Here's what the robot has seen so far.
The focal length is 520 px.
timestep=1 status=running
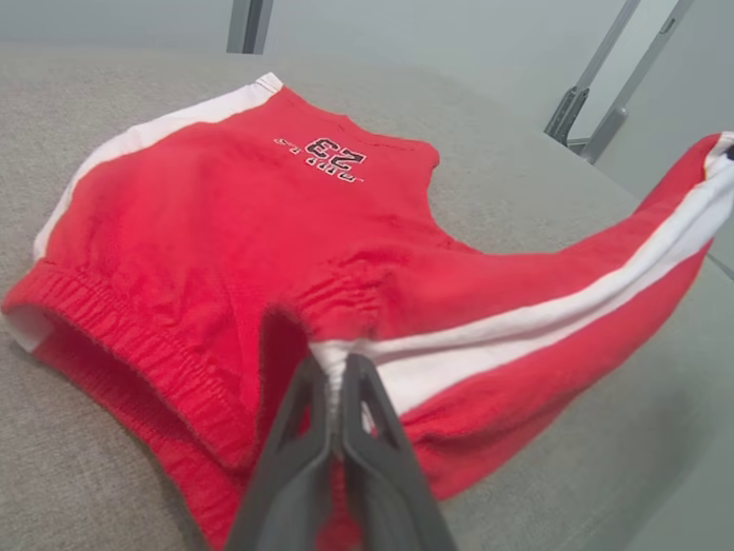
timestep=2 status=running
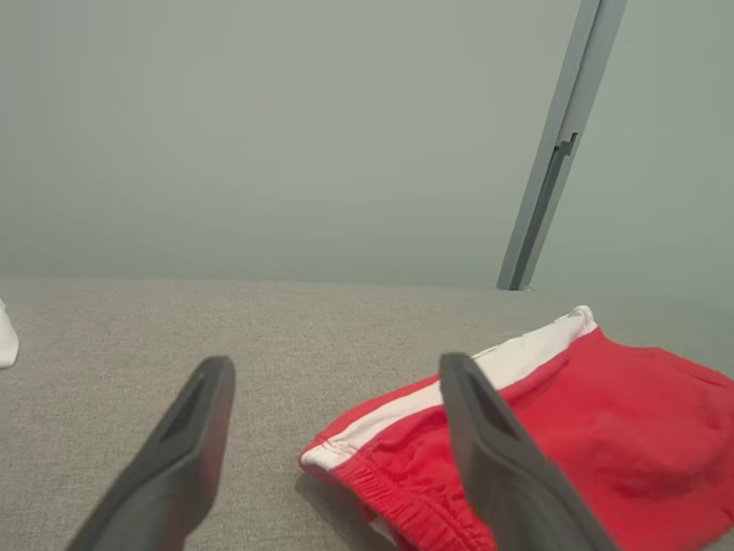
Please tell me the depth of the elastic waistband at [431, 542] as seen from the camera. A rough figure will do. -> Approximately 17 centimeters.
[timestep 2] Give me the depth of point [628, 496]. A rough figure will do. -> Approximately 23 centimeters.
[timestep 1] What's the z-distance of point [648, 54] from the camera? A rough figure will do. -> Approximately 128 centimeters.
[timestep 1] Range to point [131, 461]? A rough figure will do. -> Approximately 17 centimeters.
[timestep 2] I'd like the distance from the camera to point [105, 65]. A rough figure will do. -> Approximately 63 centimeters.
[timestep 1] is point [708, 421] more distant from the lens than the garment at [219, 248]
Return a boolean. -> True
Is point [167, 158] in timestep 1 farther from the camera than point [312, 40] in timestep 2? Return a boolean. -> False
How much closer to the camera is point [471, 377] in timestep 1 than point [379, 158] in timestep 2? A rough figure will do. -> 62 centimeters.
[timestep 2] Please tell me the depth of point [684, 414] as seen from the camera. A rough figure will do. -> Approximately 30 centimeters.
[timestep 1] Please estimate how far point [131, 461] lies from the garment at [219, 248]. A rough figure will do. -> Approximately 10 centimeters.
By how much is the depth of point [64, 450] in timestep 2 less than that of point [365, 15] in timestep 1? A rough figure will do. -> 68 centimeters.
